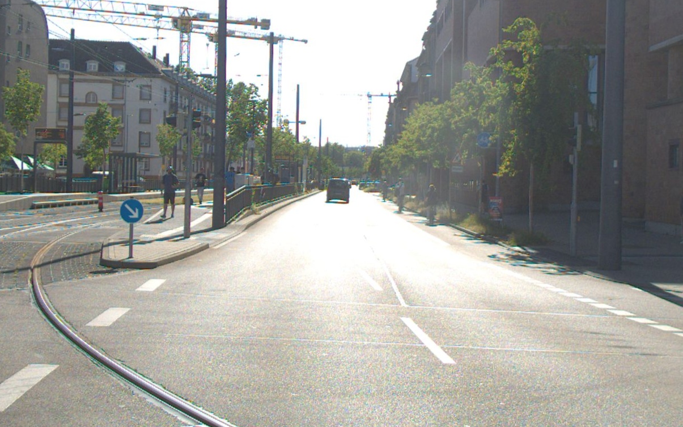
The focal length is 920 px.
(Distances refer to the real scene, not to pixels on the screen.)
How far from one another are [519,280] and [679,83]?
18568 millimetres

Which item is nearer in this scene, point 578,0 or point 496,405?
point 496,405

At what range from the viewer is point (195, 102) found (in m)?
24.1

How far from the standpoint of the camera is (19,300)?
12.1 meters

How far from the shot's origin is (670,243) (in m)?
29.2

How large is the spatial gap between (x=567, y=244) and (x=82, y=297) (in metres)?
20.0

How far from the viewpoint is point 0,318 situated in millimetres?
10509

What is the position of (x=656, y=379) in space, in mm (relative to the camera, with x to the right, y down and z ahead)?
(2706, 1355, 8032)

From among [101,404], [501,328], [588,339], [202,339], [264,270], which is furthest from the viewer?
[264,270]

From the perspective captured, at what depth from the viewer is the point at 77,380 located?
289 inches

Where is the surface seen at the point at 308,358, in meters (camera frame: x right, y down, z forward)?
(-0.31, 1.27, 8.54)

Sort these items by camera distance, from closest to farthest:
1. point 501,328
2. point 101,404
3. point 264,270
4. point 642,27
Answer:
point 101,404 → point 501,328 → point 264,270 → point 642,27

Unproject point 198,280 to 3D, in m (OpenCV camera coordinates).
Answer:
(-2.34, 1.05, 14.96)

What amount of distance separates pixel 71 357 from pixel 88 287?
5.45 metres

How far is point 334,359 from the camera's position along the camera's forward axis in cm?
839

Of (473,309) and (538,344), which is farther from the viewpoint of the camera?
(473,309)

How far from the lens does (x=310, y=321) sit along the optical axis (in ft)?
36.2

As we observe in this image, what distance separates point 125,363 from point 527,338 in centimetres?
454

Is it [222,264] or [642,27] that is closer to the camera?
[222,264]

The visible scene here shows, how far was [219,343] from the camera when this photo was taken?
920 centimetres

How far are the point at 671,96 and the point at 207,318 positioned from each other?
26455 mm

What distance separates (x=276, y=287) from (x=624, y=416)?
8623mm

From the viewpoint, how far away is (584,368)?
8.46 m
